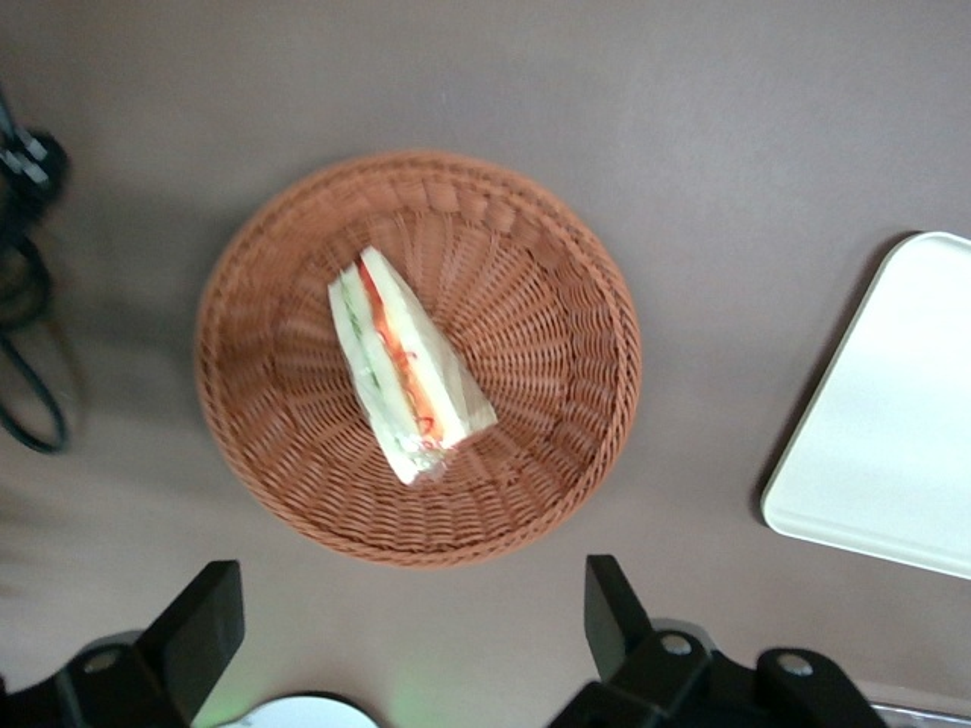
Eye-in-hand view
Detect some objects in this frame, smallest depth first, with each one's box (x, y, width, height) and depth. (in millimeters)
1. wrapped sandwich: [329, 247, 167, 237]; 337 mm
2. brown wicker basket: [197, 152, 443, 415]; 419 mm
3. white tray: [762, 232, 209, 346]; 492 mm

